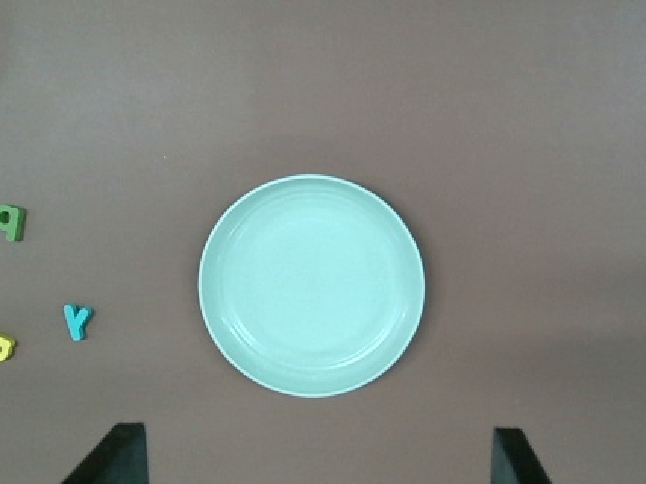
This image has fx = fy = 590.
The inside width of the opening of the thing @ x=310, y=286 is 189 mm.
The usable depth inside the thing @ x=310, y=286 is 19 mm.
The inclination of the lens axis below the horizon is 80 degrees.
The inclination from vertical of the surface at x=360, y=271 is 88 degrees.
